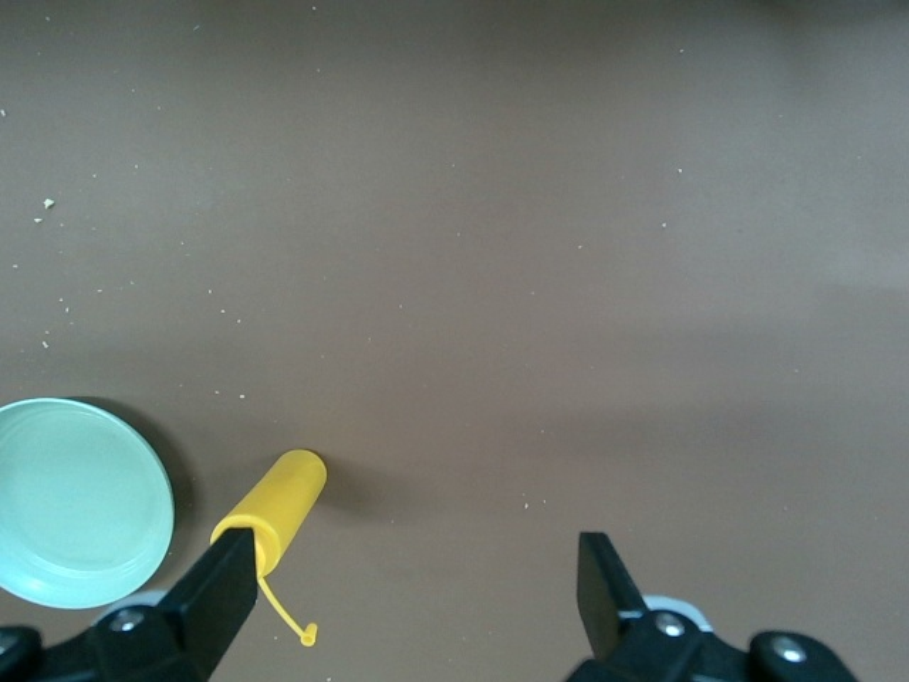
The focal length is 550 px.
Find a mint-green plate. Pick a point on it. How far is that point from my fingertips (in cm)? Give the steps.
Where the fingertips would meet: at (421, 543), depth ≈ 16.4 cm
Mint-green plate: at (87, 500), depth ≈ 50.2 cm
Ahead = object depth - fingertip depth = 50.2 - 16.4 = 33.8 cm
Right of the fingertips ≈ -33.1 cm
Down from the fingertips ≈ 8.5 cm
Straight-line distance = √(ahead² + right² + down²) = √(33.8² + (-33.1)² + 8.5²) = 48.1 cm
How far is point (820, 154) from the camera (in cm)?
44.9
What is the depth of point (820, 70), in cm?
43.8
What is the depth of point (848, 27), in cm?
43.3
